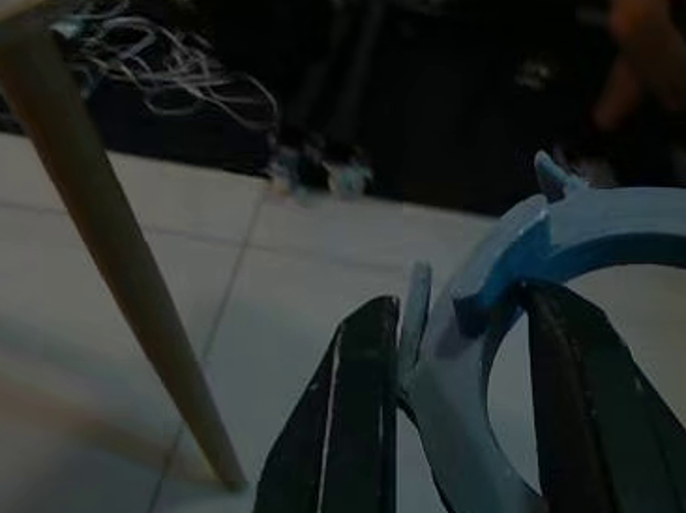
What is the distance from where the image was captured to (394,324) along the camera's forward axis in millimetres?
95

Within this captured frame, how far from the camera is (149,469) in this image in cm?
101.9

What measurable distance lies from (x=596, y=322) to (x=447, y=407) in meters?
0.021

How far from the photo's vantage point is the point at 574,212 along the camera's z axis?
0.109 metres

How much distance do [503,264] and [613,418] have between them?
0.106 ft

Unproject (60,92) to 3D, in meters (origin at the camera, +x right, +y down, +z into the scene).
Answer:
(-0.190, -0.112, 0.525)

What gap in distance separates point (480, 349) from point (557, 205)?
0.99 inches

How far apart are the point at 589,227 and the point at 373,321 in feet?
0.124

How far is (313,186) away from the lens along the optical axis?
1.478 m

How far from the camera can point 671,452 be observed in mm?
74

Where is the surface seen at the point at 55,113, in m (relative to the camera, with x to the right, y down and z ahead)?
(-0.197, -0.099, 0.535)

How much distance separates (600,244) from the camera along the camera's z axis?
0.111m

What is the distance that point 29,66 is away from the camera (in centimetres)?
49.1

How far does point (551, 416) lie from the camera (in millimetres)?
88

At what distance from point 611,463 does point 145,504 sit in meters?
0.991

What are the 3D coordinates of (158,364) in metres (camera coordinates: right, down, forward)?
(-0.184, 0.107, 0.791)

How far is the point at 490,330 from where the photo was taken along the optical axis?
10.2 centimetres

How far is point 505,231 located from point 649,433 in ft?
0.134
